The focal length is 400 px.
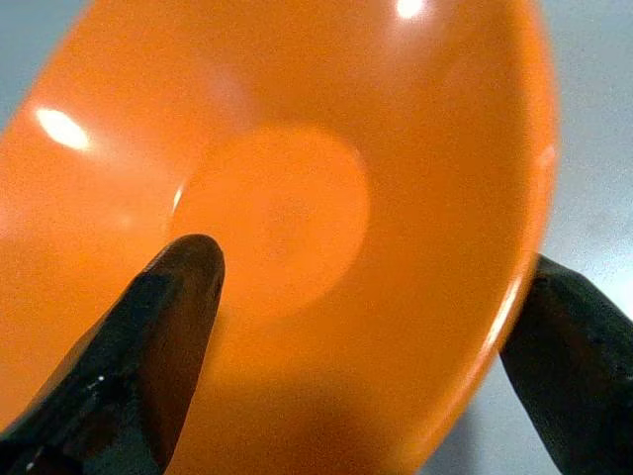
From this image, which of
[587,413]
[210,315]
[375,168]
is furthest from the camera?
[375,168]

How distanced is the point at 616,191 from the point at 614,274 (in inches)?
0.97

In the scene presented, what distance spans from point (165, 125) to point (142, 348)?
0.141 m

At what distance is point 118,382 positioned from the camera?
0.187 feet

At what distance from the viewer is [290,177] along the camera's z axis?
0.163 metres

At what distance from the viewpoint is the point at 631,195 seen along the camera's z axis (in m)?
0.113

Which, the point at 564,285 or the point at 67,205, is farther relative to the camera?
the point at 67,205

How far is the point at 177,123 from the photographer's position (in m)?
0.180

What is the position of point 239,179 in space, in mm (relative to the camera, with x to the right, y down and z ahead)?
(-32, -23, 173)

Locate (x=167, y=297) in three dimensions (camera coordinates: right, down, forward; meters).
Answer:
(-0.026, 0.011, 0.070)

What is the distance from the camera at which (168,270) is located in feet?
0.254

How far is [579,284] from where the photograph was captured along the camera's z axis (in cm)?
7.1

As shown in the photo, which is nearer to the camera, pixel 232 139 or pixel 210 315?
pixel 210 315

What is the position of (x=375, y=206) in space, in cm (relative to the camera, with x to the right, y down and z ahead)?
(2.1, -0.9, 14.2)

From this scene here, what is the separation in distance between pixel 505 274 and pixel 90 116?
0.574ft

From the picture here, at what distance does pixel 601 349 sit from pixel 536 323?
0.012 m

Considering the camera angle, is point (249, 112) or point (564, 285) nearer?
point (564, 285)

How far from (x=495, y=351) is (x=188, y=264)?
61 mm

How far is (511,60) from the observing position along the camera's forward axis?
2.90 inches

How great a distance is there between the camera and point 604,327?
6.4cm

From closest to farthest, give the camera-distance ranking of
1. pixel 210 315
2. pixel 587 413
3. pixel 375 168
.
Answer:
pixel 587 413, pixel 210 315, pixel 375 168

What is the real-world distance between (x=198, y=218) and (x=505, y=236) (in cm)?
13.3

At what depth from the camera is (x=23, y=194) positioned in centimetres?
16.4
